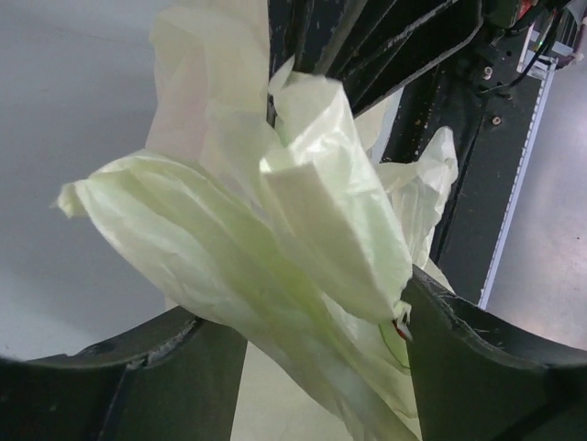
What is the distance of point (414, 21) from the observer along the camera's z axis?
0.11m

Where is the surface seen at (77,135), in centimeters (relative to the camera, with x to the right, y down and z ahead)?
(-21.5, -8.5, 41.4)

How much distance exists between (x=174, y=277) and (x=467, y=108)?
42.7cm

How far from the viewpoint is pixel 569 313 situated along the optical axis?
1.365 feet

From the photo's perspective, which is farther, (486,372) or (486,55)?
(486,55)

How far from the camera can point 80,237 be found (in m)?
0.41

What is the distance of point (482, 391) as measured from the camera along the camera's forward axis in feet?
0.22

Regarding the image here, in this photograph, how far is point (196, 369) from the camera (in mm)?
88

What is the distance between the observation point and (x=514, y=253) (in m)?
0.42

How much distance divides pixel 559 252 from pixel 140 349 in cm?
47.9

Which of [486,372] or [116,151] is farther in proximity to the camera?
[116,151]

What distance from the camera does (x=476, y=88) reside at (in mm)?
424

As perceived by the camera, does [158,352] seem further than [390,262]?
No

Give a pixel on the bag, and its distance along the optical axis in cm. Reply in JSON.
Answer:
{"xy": [304, 211], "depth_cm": 8.4}

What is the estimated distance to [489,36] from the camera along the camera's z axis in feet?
1.40

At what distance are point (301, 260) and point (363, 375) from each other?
1.97 inches

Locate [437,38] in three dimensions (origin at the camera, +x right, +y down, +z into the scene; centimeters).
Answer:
(4.7, -5.9, 12.4)

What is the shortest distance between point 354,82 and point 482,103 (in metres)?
0.38
